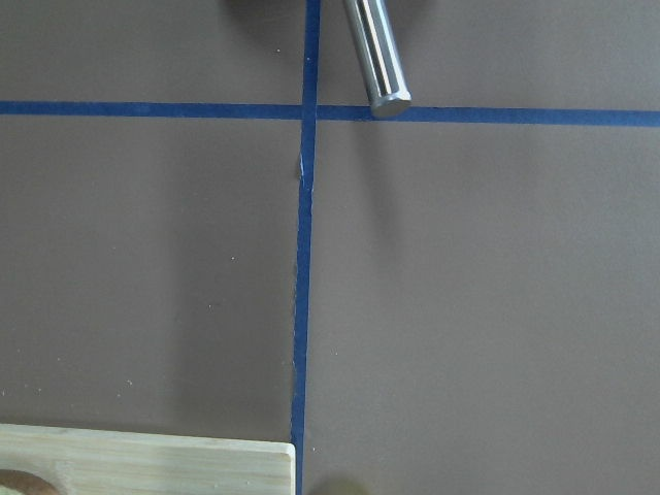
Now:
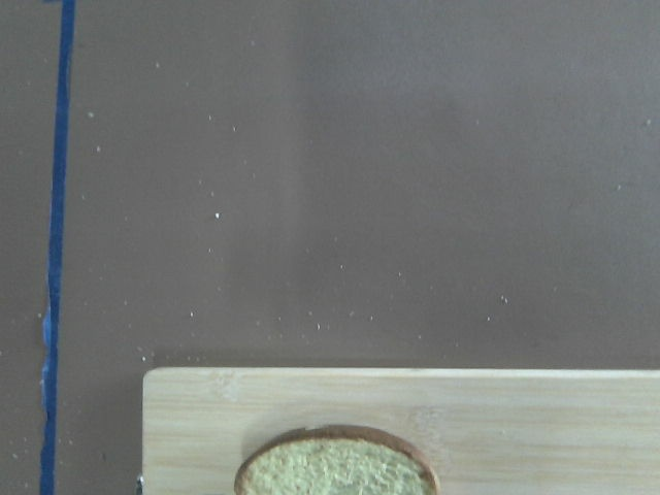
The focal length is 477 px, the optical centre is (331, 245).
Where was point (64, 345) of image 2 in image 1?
out of view
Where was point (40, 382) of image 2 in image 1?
out of view
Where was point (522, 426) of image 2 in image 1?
[123, 476]
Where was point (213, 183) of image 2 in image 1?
out of view
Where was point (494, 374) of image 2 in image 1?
[108, 439]
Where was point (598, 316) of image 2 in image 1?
[192, 398]
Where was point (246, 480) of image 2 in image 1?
out of view
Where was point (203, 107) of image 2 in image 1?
out of view
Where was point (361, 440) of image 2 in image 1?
[1, 485]
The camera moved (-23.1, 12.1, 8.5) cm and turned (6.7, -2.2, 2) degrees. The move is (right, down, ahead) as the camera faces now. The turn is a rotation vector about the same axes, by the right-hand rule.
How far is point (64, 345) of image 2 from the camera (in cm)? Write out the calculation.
Same point in image 1: out of view, so can't triangulate
Depth: about 30.4 cm
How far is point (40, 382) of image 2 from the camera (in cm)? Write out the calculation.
Same point in image 1: out of view, so can't triangulate
Depth: about 30.5 cm
